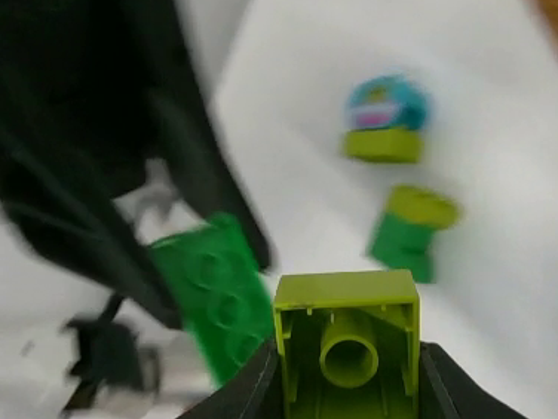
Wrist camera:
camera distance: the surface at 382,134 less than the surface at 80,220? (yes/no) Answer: No.
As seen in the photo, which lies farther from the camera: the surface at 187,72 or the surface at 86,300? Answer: The surface at 86,300.
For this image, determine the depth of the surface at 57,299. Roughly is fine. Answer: 89 centimetres.
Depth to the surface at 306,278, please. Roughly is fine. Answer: 14 centimetres.
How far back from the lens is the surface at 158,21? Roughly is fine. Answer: 21 centimetres.
